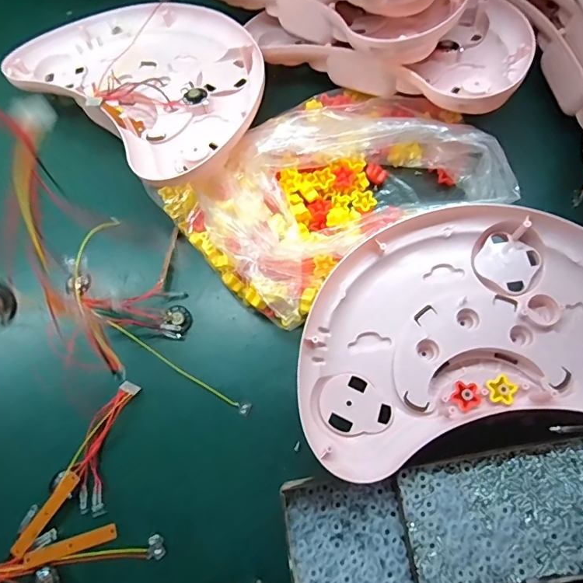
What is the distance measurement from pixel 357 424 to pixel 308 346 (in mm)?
82

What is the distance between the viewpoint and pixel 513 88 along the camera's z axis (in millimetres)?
431

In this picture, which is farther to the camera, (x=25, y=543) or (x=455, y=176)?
(x=455, y=176)

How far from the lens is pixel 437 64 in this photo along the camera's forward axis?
506 millimetres

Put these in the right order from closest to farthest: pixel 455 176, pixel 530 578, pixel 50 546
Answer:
1. pixel 530 578
2. pixel 50 546
3. pixel 455 176

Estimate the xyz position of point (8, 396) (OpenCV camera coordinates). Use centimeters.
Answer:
(-29.0, 10.7, 46.9)

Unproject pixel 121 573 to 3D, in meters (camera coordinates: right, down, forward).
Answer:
(-0.150, 0.249, 0.405)

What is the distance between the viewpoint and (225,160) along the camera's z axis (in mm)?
474

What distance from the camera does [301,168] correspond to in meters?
0.497

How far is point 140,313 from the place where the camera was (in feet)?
1.504

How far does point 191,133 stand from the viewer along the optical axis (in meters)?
0.498

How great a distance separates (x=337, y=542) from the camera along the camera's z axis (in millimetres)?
395

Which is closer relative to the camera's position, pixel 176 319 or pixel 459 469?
pixel 459 469

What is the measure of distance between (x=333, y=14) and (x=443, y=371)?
1.287 ft

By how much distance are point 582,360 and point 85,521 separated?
1.588 feet

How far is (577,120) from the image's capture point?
499mm

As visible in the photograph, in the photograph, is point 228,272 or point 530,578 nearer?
point 530,578

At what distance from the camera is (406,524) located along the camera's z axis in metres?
0.374

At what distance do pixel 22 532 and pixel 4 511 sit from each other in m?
0.039

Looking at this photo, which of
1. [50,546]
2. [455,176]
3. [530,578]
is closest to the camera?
[530,578]

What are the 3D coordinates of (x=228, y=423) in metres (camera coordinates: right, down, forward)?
(-0.061, 0.129, 0.444)

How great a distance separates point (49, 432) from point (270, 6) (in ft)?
1.819

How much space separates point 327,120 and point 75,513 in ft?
1.503
